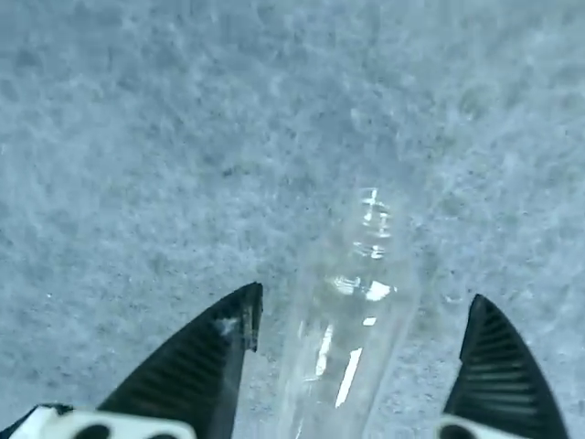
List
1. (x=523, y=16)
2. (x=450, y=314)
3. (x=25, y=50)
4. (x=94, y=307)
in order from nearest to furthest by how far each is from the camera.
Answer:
(x=523, y=16) → (x=25, y=50) → (x=450, y=314) → (x=94, y=307)

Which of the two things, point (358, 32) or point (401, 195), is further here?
point (401, 195)

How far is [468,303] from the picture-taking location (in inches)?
6.37

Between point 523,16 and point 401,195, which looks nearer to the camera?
point 523,16

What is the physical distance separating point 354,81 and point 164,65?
0.06 meters

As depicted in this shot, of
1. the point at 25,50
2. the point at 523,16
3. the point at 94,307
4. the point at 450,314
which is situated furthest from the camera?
the point at 94,307

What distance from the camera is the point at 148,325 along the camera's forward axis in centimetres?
19.1

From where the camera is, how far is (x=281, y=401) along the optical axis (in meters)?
0.20

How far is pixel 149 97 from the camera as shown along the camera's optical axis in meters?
0.14

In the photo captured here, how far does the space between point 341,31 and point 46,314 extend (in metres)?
0.18

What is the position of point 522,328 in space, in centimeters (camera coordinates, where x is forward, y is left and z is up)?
(16.5, -8.8, -4.3)

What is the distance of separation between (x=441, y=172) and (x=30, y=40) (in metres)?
0.14

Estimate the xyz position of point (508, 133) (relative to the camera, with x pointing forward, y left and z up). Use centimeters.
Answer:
(12.9, -6.4, 2.7)

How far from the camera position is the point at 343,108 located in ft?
0.43

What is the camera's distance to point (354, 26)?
11.9cm

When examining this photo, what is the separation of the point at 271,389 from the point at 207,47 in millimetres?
156

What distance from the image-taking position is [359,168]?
140mm

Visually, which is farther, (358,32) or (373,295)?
(373,295)

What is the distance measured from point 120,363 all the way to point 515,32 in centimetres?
21.6

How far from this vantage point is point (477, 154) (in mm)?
133

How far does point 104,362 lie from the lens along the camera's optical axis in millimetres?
208

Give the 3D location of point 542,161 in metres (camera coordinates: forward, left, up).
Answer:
(0.132, -0.076, 0.019)

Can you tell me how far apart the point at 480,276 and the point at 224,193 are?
0.330 feet
